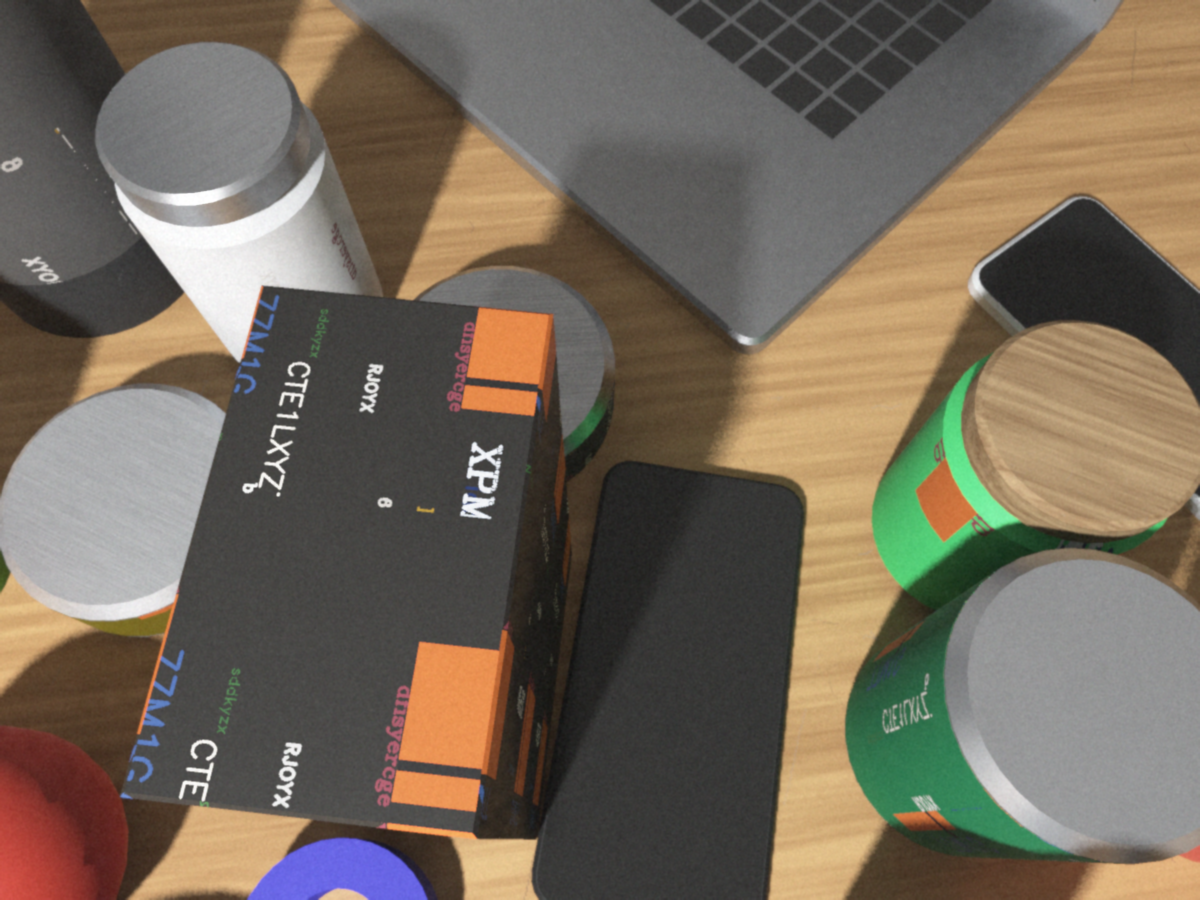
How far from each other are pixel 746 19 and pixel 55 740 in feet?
1.274

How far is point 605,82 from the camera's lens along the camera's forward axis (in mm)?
422

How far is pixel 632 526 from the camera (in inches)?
13.83

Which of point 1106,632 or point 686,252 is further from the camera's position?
point 686,252

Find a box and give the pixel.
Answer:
[372,575]

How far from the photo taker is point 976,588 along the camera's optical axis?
245mm

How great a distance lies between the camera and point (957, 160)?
16.12 inches

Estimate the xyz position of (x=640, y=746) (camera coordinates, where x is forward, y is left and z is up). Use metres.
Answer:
(0.323, -0.013, -0.098)

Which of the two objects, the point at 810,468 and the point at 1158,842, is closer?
the point at 1158,842

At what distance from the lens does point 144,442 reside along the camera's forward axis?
33.4 cm

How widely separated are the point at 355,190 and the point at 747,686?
0.260m

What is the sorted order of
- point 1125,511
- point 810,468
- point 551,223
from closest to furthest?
1. point 1125,511
2. point 810,468
3. point 551,223

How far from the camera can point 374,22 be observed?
17.11 inches

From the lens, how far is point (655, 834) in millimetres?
313

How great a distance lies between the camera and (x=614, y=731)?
32.5cm

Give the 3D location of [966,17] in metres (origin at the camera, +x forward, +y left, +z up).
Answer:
(0.437, -0.165, 0.194)

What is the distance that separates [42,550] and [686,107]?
30.1 centimetres

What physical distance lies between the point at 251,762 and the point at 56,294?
26.7cm
